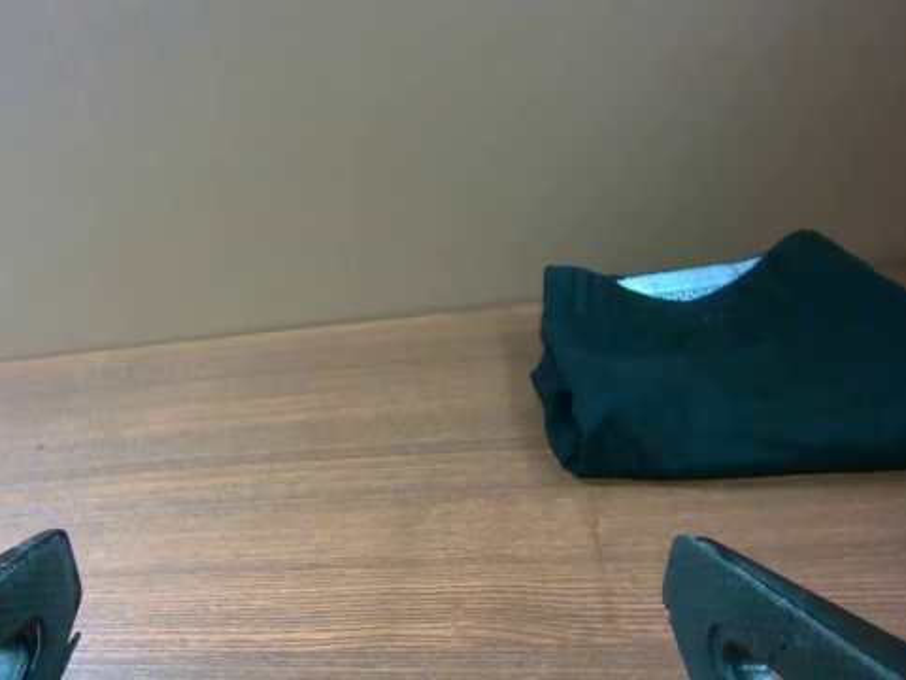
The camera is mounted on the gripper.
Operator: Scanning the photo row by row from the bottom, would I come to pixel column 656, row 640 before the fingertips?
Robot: Yes
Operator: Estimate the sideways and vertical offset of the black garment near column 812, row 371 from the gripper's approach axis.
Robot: Right: 0.272 metres, down: 0.109 metres
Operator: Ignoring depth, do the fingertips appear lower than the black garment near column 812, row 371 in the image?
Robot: Yes
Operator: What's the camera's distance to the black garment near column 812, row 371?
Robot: Approx. 0.389 metres
